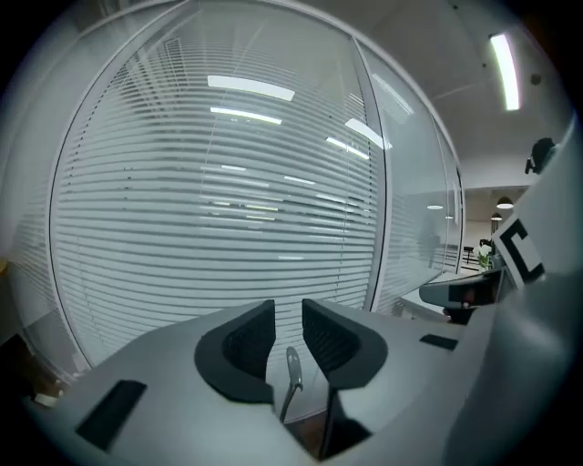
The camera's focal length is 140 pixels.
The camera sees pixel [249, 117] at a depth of 27 cm.
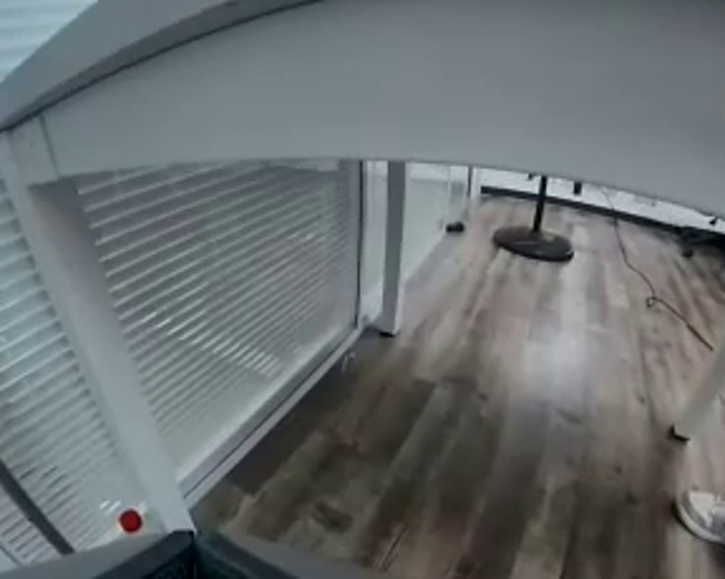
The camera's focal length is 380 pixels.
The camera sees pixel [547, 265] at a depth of 170 cm.
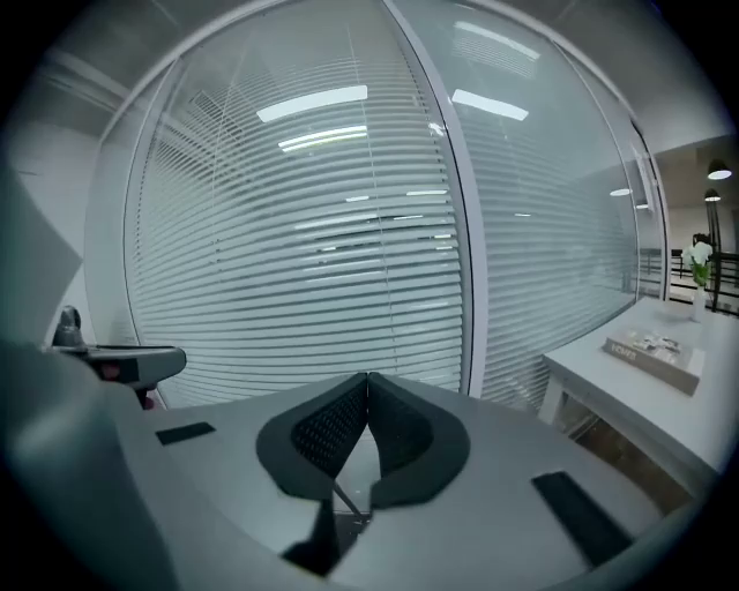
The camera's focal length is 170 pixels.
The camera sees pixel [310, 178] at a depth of 29 cm.
